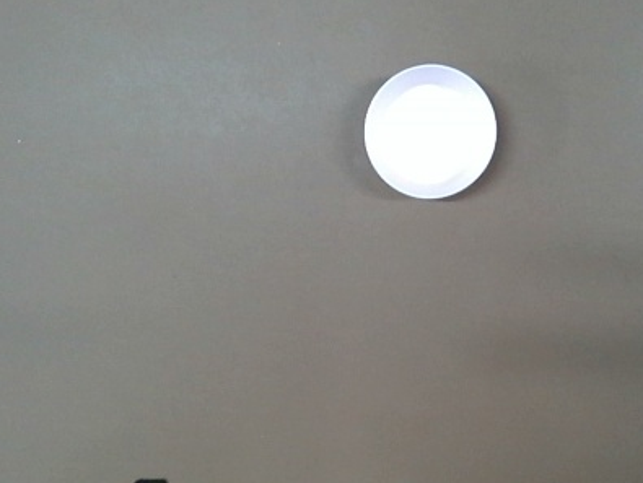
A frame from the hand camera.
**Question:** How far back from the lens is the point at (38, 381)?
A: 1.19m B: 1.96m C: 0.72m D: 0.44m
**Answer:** C

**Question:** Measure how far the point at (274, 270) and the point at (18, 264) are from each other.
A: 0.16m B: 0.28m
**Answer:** B

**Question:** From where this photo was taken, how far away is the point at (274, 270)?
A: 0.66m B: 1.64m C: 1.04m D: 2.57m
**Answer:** A

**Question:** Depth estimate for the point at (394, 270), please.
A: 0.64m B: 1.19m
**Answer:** A

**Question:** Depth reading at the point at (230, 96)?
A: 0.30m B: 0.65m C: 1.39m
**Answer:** B

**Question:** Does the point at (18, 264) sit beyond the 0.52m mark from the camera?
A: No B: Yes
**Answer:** B

